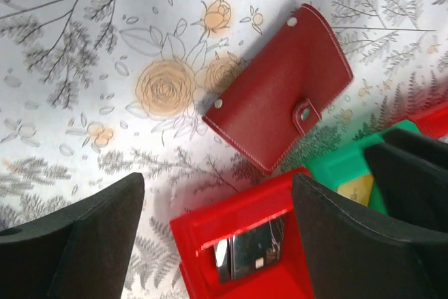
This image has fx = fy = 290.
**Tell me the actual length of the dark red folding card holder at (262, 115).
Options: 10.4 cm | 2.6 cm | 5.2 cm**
10.4 cm

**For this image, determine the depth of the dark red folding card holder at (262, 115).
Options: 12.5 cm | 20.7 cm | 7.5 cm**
20.7 cm

